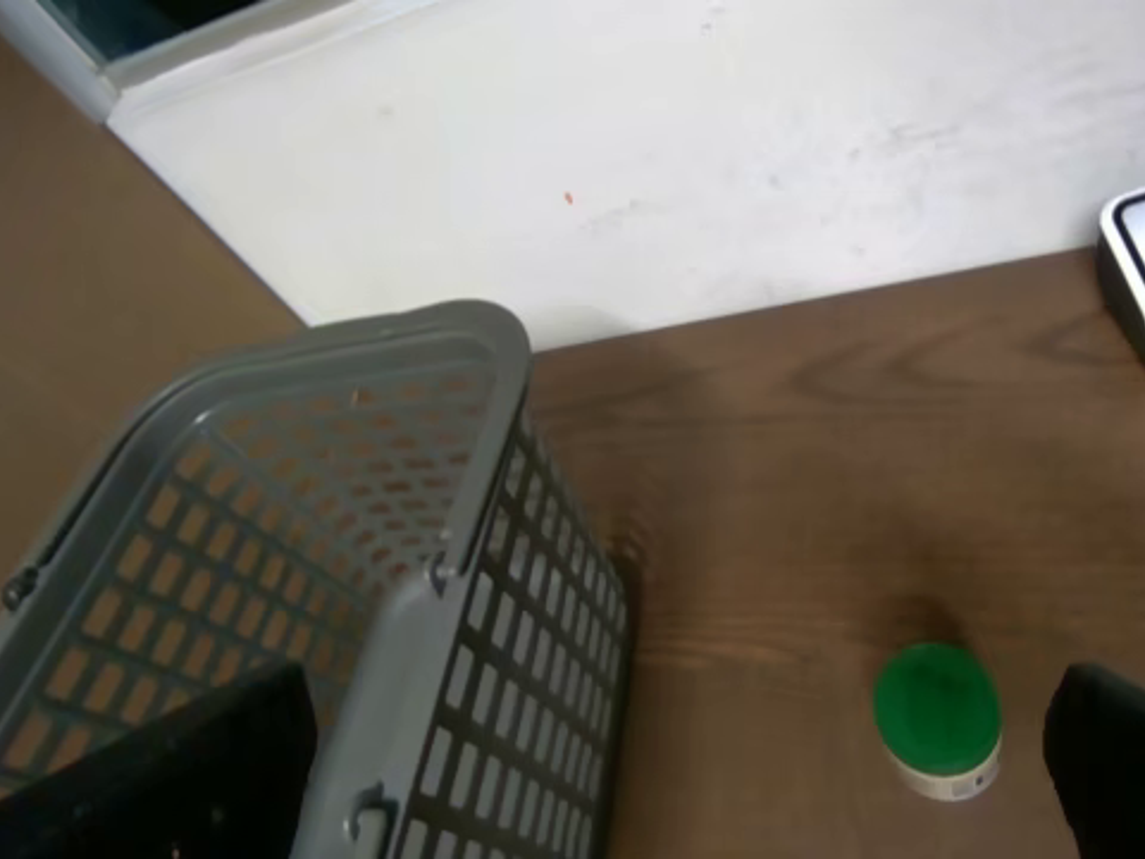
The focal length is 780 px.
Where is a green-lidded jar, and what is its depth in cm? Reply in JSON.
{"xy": [936, 693], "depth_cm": 41.6}
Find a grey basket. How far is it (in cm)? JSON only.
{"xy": [320, 521], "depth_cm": 57.9}
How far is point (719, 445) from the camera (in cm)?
66.9
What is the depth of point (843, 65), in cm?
55.8
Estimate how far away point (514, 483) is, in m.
0.400
